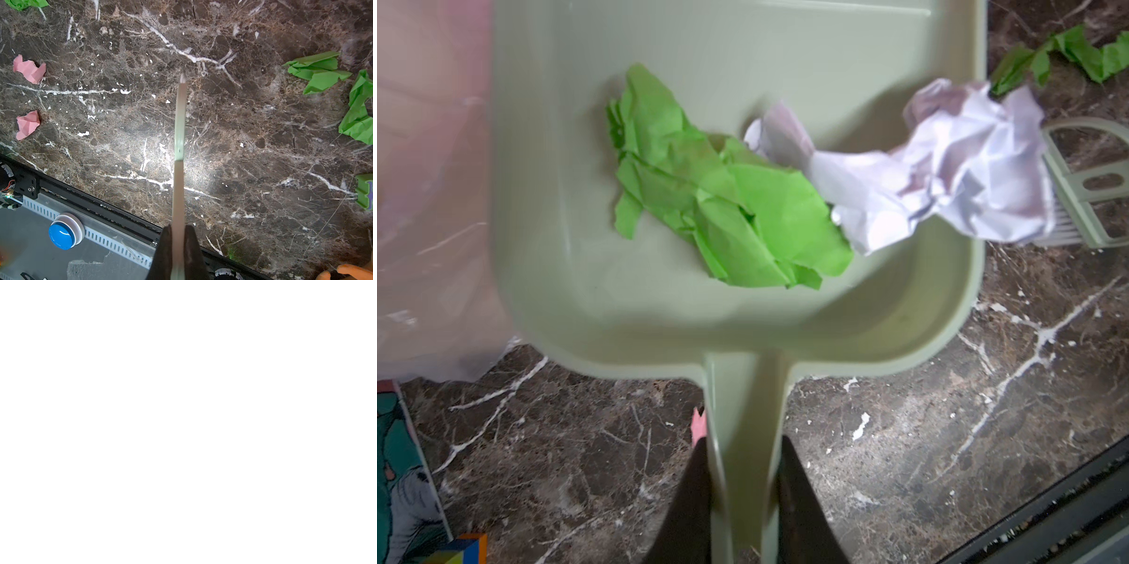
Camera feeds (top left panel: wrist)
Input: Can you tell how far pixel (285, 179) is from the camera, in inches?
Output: Maybe 11.1 inches.
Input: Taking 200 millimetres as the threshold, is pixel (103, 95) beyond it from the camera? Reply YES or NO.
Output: YES.
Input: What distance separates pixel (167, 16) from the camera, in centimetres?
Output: Looks like 25.6 centimetres.
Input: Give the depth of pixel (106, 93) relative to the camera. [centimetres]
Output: Close to 30.0 centimetres.
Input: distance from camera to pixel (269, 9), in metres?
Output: The camera is 0.235 metres from pixel (269, 9).
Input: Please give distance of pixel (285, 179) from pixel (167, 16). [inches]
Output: Best guess: 12.6 inches.
